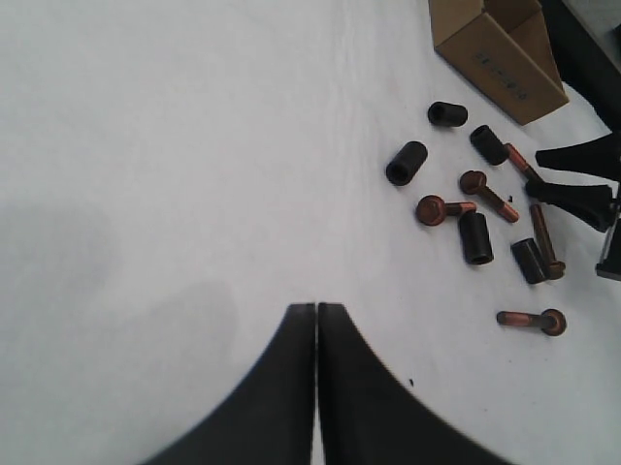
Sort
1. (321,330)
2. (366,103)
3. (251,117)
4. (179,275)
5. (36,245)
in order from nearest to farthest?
(321,330), (36,245), (179,275), (251,117), (366,103)

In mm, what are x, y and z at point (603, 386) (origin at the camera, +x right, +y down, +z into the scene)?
(239, 143, 396)

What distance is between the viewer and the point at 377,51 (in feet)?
1.186

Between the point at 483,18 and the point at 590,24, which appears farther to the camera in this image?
the point at 590,24

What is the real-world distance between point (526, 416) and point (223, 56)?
28.5 cm

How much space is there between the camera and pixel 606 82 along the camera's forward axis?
0.719m

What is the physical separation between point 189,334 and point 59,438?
2.05 inches

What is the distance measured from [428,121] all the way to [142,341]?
278mm

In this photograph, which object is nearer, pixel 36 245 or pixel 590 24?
pixel 36 245

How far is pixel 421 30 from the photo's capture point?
42.8 centimetres

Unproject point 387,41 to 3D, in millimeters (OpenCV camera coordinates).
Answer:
(60, -134, 378)

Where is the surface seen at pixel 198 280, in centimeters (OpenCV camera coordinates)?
(-4.5, 2.8, 19.3)

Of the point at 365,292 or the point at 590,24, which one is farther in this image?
the point at 590,24

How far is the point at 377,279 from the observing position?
0.264m

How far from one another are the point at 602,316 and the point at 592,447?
0.471 feet

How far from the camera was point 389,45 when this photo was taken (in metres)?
0.378

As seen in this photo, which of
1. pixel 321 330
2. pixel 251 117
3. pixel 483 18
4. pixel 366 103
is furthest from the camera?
pixel 483 18

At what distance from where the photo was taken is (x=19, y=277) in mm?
153

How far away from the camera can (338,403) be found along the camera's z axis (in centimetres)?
7.5

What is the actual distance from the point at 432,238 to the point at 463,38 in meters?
0.200

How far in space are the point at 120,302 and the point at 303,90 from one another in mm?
167

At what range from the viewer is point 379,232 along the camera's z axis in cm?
28.1

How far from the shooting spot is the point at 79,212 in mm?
172
